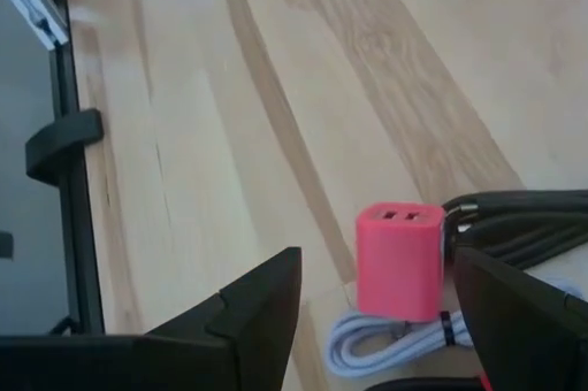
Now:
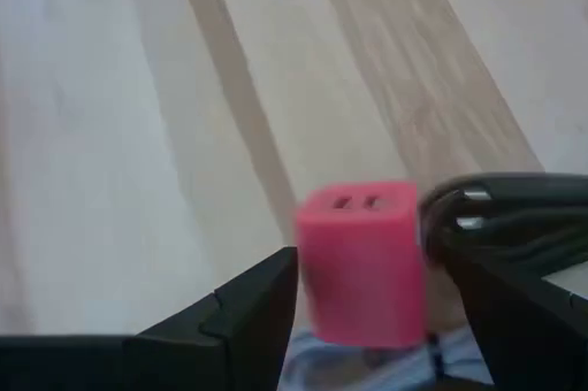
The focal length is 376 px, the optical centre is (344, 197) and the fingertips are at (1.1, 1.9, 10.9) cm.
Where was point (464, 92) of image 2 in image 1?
[460, 131]
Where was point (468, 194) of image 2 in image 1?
[464, 208]
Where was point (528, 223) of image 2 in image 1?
[509, 225]
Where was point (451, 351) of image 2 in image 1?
[458, 323]
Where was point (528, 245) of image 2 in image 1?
[511, 242]
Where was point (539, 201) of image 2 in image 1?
[515, 208]
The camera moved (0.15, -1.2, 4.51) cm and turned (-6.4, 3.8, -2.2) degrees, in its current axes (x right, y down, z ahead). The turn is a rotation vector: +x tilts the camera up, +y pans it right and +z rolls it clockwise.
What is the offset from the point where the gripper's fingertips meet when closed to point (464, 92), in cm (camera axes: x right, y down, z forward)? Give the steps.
Match in image 1: (460, 131)
Lens distortion: small
With the camera's turn undone = (460, 131) rotated by (6.4, -3.8, 2.2) degrees = (439, 92)
Disparity in x = 439 − 464 = -25 px
Pixels from centre = 439 − 344 = 95 px
Depth = (focal length × move right − pixels from centre × move ahead) / disparity = (376 × 0.15 − 95 × 4.51) / (-25) = (56.4 − 428.45) / (-25) = -372.05 / (-25) = 14.9 cm
Right of the camera = (x − centre x) × depth / focal length = (464 − 344) × 14.9 / 376 = 4.8 cm
Down from the camera = (y − centre y) × depth / focal length = (92 − 197) × 14.9 / 376 = -4.2 cm
From the fingertips = (right, down, depth) − fingertips = (4.8, -4.2, 14.9) − (1.1, 1.9, 10.9) = (3.7, -6.1, 4.0) cm
If I closed now, would that point be between the fingertips? no
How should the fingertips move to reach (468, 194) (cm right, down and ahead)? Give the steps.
Match in image 1: (464, 208)
Lens distortion: small
With the camera's turn undone = (464, 208) rotated by (6.4, -3.8, 2.2) degrees = (438, 170)
Disparity in x = 438 − 468 = -30 px
Pixels from centre = 438 − 344 = 94 px
Depth = (focal length × move right − pixels from centre × move ahead) / disparity = (376 × 0.15 − 94 × 4.51) / (-30) = (56.4 − 423.94) / (-30) = -367.54 / (-30) = 12.3 cm
Right of the camera = (x − centre x) × depth / focal length = (468 − 344) × 12.3 / 376 = 4.1 cm
Down from the camera = (y − centre y) × depth / focal length = (194 − 197) × 12.3 / 376 = -0.1 cm
From the fingertips = (right, down, depth) − fingertips = (4.1, -0.1, 12.3) − (1.1, 1.9, 10.9) = (3.0, -2.0, 1.4) cm
If I closed now, would that point be between the fingertips? no
